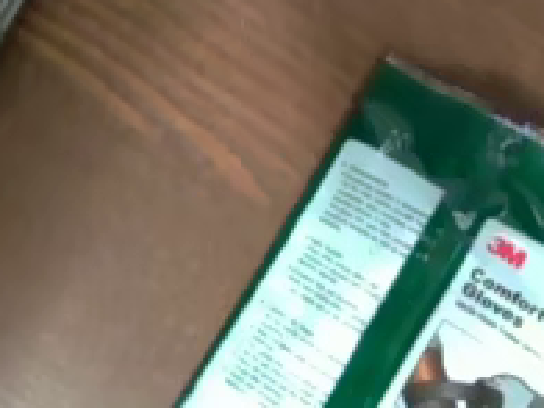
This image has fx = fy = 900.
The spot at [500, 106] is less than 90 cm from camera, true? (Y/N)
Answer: Y
